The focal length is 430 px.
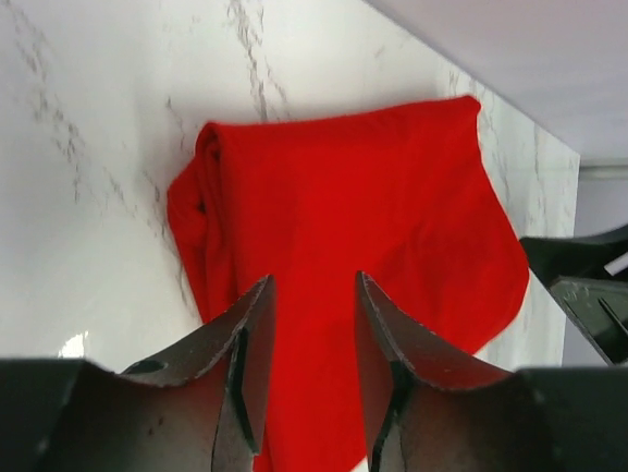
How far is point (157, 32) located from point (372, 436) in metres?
0.175

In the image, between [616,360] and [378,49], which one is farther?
[616,360]

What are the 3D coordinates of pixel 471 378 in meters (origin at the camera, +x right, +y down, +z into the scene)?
(0.025, 0.023, 0.068)

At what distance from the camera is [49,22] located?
0.152 metres

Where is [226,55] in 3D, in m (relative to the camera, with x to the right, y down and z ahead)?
(-0.042, -0.087, 0.204)

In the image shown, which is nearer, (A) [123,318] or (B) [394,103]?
(A) [123,318]

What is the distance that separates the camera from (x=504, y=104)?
43.4cm

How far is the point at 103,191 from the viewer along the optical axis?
0.169 m

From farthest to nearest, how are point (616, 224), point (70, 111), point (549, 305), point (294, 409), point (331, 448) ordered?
point (616, 224) > point (549, 305) > point (331, 448) > point (294, 409) > point (70, 111)

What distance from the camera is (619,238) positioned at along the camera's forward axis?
1.185 ft

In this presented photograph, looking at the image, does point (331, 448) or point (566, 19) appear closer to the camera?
point (331, 448)

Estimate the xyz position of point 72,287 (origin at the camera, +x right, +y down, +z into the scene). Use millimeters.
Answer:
(-93, 20, 163)

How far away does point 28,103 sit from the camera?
149 millimetres

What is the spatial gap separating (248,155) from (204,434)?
138 mm

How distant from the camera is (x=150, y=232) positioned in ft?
0.603

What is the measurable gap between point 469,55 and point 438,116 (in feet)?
0.315

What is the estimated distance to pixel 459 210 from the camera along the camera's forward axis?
306 mm

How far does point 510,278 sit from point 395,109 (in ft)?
0.496

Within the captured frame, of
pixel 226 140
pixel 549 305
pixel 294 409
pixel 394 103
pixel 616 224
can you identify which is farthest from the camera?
pixel 616 224

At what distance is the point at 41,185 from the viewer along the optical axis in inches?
6.07

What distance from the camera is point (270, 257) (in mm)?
194

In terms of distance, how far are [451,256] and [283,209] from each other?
0.148 metres

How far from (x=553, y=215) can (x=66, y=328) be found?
22.96 inches
